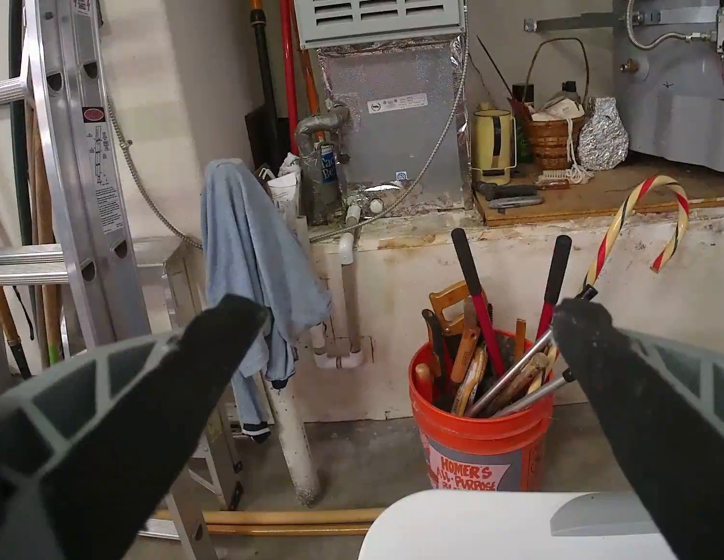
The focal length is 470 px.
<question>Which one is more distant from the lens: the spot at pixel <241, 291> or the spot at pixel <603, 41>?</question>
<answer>the spot at pixel <603, 41></answer>
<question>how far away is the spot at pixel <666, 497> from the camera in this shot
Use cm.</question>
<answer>roughly 7 cm</answer>
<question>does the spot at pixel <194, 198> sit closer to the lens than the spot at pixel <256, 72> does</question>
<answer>yes</answer>
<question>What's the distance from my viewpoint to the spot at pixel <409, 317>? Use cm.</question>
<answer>roughly 122 cm</answer>
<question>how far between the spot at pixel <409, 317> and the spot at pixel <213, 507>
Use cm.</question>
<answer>roughly 69 cm</answer>
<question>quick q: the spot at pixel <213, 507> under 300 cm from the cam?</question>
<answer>yes</answer>
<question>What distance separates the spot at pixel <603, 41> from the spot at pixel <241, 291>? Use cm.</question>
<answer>roughly 134 cm</answer>
